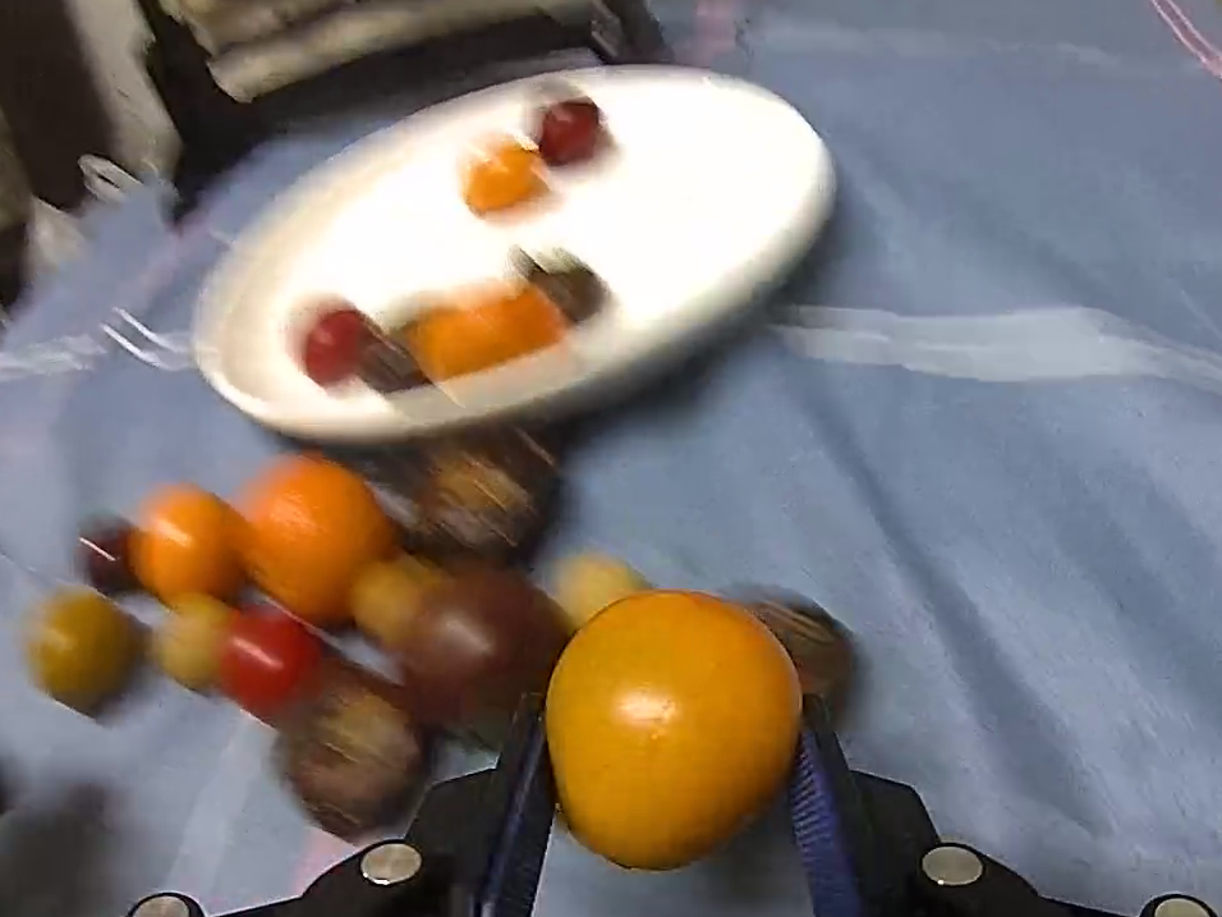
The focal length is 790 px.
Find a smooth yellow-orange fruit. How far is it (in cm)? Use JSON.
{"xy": [672, 725], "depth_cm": 9.8}
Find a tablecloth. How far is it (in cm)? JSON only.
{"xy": [1181, 542], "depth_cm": 17.3}
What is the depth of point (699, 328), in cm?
22.4
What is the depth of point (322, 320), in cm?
25.2
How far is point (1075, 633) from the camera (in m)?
0.17
